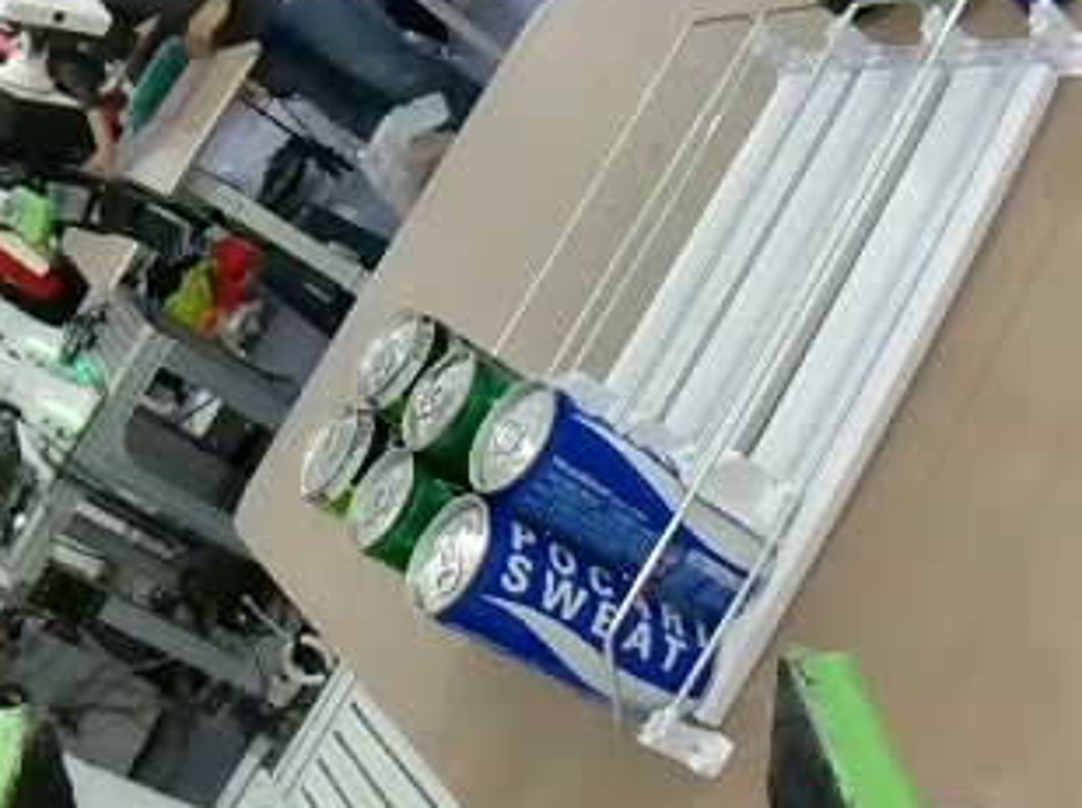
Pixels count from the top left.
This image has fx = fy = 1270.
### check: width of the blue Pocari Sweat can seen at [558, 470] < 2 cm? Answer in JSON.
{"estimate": false}

